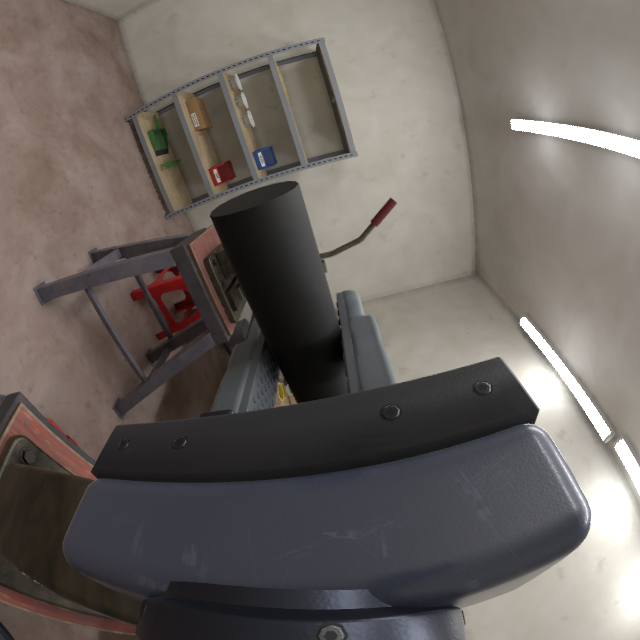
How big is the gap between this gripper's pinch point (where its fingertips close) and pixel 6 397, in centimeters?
52.7

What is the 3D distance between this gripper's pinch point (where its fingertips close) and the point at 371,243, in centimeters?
266.0

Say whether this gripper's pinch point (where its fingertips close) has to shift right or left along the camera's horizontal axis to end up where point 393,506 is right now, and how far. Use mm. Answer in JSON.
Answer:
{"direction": "right", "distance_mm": 17}

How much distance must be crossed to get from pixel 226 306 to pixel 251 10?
2.37 m

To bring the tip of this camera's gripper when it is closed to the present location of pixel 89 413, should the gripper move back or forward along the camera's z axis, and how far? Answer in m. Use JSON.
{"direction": "forward", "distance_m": 0.870}

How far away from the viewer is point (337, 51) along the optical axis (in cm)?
169.4

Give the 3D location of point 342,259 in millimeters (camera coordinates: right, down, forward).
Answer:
(207, -558, 2763)

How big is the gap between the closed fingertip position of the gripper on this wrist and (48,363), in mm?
1313

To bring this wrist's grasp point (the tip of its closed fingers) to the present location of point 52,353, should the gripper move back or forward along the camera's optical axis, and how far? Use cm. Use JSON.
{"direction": "forward", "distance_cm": 74.7}

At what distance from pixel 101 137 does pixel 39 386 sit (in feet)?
4.97

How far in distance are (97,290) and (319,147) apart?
1903 millimetres

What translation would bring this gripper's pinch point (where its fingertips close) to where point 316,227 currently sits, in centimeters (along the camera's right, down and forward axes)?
(-2.5, -80.6, 241.7)

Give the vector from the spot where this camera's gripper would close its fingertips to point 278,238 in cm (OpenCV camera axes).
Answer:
(-0.7, -2.3, -6.8)

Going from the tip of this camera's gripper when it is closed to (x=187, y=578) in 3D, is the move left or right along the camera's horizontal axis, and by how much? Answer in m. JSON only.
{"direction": "left", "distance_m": 0.017}

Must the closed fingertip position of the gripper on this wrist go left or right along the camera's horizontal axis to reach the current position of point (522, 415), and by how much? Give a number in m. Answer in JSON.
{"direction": "right", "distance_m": 0.045}

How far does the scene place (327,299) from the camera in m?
0.11

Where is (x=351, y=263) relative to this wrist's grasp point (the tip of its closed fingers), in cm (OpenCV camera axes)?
(29.9, -52.4, 263.4)

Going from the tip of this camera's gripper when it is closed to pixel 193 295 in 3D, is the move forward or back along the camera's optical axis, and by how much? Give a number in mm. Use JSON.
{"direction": "forward", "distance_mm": 875}

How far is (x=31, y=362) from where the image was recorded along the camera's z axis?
785mm

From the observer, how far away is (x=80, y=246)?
115.6 cm
